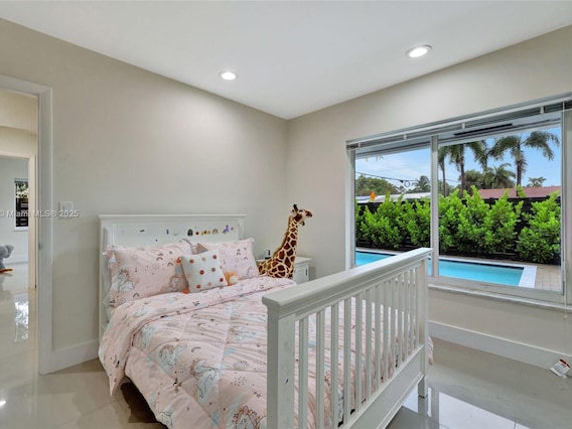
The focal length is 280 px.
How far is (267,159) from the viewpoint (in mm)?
3740

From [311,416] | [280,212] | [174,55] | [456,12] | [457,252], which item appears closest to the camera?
[311,416]

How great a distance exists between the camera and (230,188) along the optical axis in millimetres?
3296

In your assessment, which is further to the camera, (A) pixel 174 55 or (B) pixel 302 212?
(B) pixel 302 212

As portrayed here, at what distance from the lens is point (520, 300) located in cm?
239

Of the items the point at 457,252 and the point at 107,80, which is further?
the point at 457,252

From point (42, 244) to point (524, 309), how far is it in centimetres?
380

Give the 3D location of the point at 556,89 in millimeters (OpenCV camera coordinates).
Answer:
(1992, -927, 2199)

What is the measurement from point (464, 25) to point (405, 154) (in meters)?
1.32

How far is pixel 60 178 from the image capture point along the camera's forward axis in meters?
2.12

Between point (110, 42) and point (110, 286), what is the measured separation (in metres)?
1.94

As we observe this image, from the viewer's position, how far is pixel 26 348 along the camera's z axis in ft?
7.72

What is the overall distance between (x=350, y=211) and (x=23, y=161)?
312 inches

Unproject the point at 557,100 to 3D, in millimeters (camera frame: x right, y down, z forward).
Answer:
(2022, -854, 2224)

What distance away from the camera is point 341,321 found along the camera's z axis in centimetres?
163

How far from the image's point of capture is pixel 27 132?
13.2 ft

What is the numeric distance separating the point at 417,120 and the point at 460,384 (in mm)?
2259

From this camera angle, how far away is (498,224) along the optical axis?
2656mm

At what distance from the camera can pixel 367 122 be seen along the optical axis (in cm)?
320

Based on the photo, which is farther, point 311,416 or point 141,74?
point 141,74

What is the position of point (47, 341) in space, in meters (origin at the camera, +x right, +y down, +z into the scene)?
(-1.80, 0.96, 2.04)

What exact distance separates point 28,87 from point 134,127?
743mm

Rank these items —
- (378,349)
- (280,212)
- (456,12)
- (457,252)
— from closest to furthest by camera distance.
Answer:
1. (378,349)
2. (456,12)
3. (457,252)
4. (280,212)
